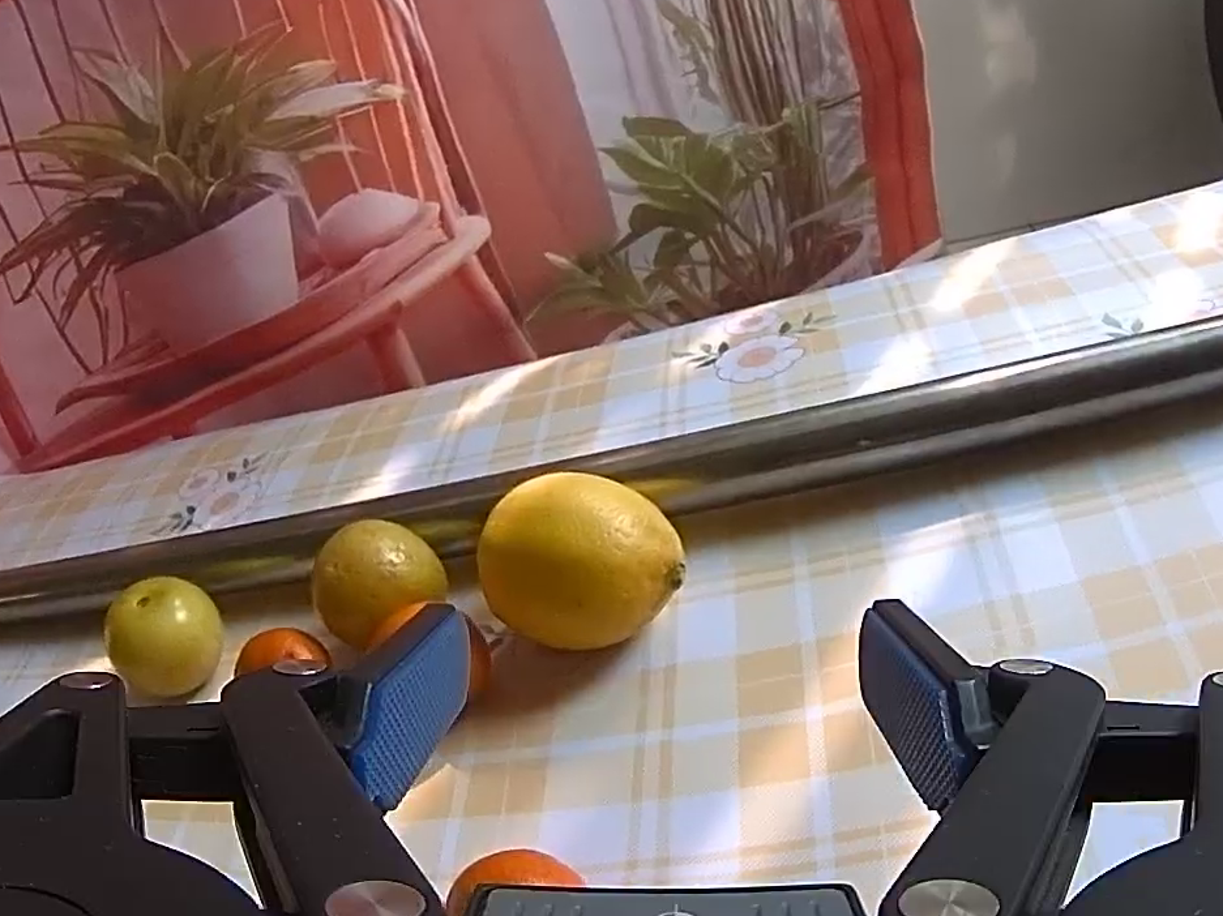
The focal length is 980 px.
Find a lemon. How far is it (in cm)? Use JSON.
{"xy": [581, 560], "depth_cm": 27.7}
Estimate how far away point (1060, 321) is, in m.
0.376
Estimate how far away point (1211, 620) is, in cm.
23.5
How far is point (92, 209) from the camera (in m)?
0.604
